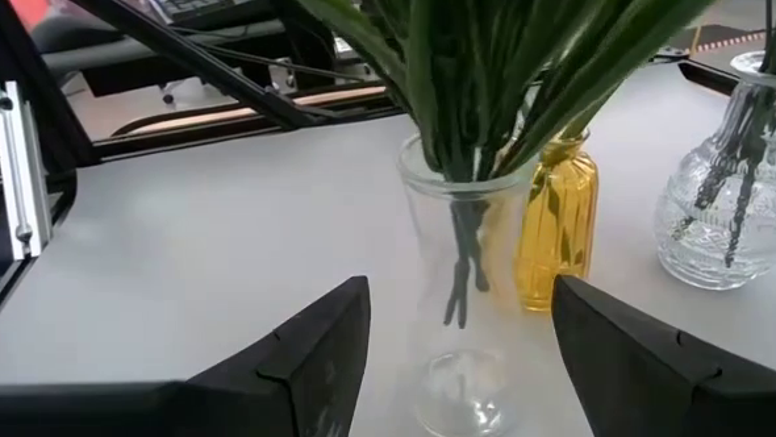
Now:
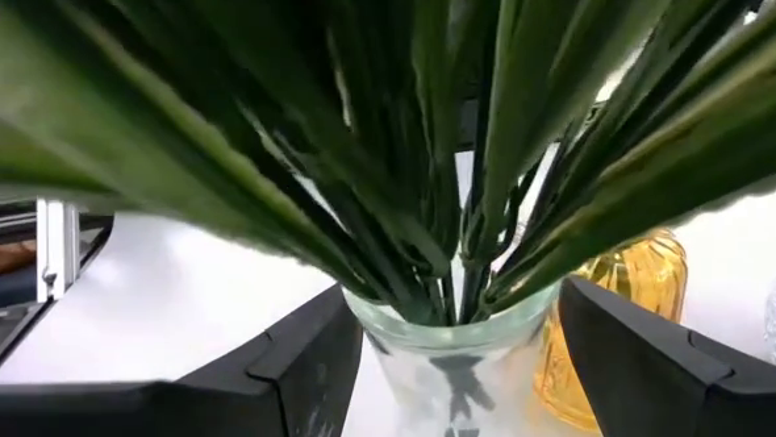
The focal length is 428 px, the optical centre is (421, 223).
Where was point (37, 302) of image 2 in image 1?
[14, 259]
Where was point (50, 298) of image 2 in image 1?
[28, 255]
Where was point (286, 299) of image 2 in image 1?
[271, 242]
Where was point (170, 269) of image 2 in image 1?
[149, 224]
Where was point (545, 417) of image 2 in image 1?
[502, 310]
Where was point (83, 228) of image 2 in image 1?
[46, 191]
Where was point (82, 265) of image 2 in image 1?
[53, 224]
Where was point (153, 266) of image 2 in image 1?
[130, 223]
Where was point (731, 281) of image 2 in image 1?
[636, 208]
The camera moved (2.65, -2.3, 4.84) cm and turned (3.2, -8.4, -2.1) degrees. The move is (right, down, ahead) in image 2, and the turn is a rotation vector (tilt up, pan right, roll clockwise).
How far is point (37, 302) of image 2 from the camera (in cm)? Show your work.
Same point in image 1: (14, 259)
Lens distortion: small
Corrected for the turn = (14, 259) rotated by (-3.2, 8.4, 2.1) degrees = (117, 265)
Parallax in x = 117 - 37 = 80 px
Pixels from centre = 117 - 421 = -304 px
Depth = (focal length * move right - pixels from centre * move ahead) / parallax = (428 * 2.65 - (-304) * 4.84) / 80 = (1134.2 - (-1471.36)) / 80 = 2605.56 / 80 = 32.6 cm
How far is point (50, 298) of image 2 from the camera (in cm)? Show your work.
Same point in image 1: (28, 255)
Lens distortion: small
Corrected for the turn = (28, 255) rotated by (-3.2, 8.4, 2.1) degrees = (128, 262)
Parallax in x = 128 - 50 = 78 px
Pixels from centre = 128 - 421 = -293 px
Depth = (focal length * move right - pixels from centre * move ahead) / parallax = (428 * 2.65 - (-293) * 4.84) / 78 = (1134.2 - (-1418.12)) / 78 = 2552.32 / 78 = 32.7 cm
